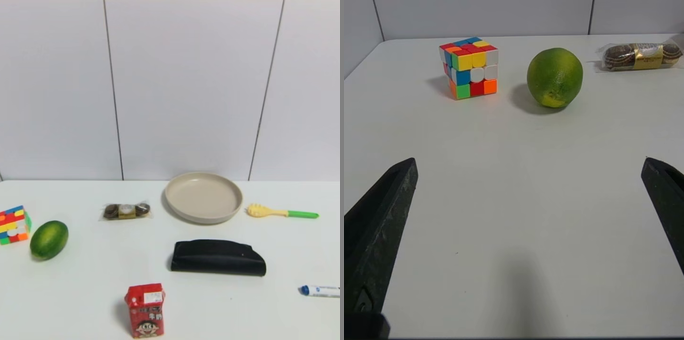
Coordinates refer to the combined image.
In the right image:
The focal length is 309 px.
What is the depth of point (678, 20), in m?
0.597
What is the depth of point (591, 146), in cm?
31.7
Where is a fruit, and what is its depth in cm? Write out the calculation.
Location: (554, 76)
Edges: (554, 48), (554, 108)
Size in pixels = 108 - 48 = 60 px
Real size ≈ 6.7 cm
Distance = focal length * real size / size in pixels = 309 * 6.7 / 60 = 34.5 cm
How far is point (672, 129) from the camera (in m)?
0.338
